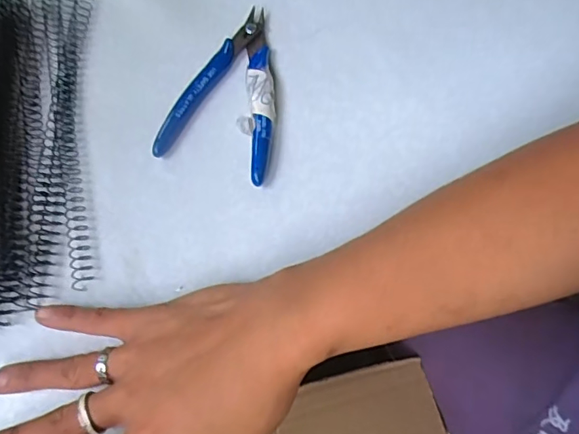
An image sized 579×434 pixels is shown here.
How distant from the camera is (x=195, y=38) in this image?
340mm

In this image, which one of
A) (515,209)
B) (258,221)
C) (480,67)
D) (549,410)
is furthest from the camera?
(549,410)

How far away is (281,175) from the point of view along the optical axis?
0.30 metres

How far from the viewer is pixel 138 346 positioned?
0.25 m

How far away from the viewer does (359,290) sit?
0.748 ft

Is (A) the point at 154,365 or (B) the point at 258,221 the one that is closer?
(A) the point at 154,365

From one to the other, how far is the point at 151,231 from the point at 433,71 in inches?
7.94

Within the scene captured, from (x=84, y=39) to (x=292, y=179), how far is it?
0.578 feet

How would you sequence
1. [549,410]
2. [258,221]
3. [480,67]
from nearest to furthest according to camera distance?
[258,221], [480,67], [549,410]

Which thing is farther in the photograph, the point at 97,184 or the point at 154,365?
the point at 97,184

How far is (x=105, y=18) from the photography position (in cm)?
34.6

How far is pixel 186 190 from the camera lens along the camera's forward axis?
301 millimetres

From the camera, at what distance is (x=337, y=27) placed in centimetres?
33.9

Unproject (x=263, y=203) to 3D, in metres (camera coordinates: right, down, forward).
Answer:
(-0.015, -0.008, 0.294)

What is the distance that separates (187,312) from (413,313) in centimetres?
11.0

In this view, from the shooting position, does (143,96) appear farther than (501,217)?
Yes

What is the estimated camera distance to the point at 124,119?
1.053ft

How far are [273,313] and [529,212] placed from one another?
0.12m

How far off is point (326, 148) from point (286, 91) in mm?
47

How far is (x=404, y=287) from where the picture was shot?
22.7 cm

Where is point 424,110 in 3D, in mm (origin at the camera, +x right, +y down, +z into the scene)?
(83, -66, 312)

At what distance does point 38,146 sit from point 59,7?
10.7 centimetres

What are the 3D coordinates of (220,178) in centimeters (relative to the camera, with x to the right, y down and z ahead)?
(-4.1, -2.3, 30.3)
